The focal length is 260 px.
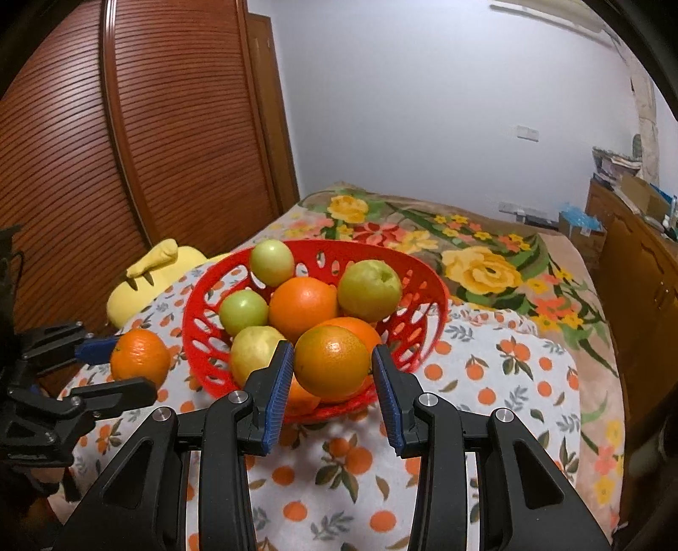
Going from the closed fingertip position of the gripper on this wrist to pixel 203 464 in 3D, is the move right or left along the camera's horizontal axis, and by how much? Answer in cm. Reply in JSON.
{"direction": "left", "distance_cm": 3.3}

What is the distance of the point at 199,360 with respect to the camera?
0.202m

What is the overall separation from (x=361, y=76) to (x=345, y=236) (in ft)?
4.729

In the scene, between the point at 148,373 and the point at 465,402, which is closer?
the point at 148,373

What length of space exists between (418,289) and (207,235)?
99.7 centimetres

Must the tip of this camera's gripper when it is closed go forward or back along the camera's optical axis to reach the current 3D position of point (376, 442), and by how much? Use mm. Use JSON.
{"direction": "forward", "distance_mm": 73}

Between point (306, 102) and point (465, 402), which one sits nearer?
point (465, 402)

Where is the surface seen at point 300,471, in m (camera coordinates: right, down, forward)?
(-0.028, 0.169, 0.185)

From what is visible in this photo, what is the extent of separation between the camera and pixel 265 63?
150.7cm

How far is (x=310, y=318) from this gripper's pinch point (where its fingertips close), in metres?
0.131

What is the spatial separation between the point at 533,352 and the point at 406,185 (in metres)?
1.960

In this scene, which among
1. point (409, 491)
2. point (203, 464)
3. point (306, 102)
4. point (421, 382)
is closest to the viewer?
point (203, 464)

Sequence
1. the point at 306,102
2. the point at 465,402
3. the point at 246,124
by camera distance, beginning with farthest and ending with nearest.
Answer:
the point at 306,102
the point at 246,124
the point at 465,402

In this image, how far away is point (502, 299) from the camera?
0.678 meters

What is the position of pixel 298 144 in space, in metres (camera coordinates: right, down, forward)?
(-0.313, -1.251, 2.151)

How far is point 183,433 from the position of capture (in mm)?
61

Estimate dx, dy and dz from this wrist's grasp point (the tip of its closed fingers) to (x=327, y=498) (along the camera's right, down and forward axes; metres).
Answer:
(-0.005, 0.145, 0.033)

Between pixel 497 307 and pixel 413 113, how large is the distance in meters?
1.597

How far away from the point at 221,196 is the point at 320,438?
1074 millimetres

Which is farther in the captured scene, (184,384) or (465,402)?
(184,384)

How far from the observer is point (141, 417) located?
0.226m

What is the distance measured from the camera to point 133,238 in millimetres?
730

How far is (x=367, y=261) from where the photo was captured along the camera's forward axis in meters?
0.255

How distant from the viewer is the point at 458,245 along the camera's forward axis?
3.113 ft

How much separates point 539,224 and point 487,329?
1.825m

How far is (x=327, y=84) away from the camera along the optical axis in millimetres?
1672

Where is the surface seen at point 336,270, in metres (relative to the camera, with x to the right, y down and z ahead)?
(0.005, -0.014, 0.334)
